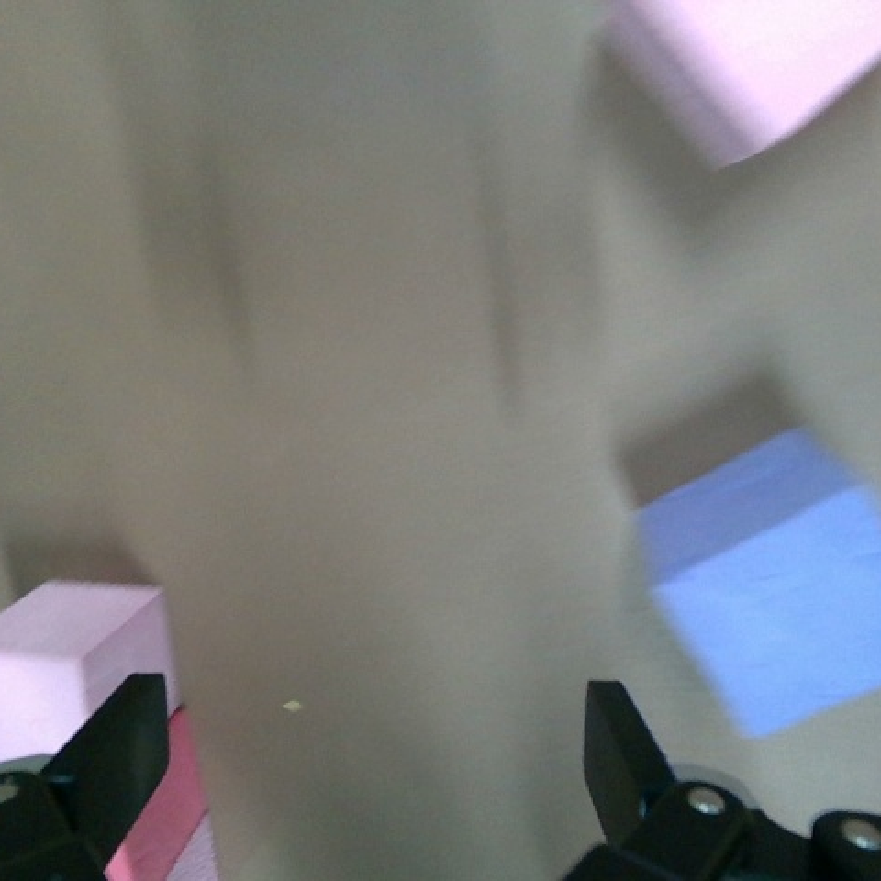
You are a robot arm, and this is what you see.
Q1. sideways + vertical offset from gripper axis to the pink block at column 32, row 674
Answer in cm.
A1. left: 13.7 centimeters, then down: 3.2 centimeters

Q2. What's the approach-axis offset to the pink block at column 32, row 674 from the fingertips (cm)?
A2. 10.0 centimeters

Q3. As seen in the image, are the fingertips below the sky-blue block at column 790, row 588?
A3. yes

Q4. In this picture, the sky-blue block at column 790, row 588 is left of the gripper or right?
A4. right

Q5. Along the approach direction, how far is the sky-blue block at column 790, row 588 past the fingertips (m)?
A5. 0.035 meters

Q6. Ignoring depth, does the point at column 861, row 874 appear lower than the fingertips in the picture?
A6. yes

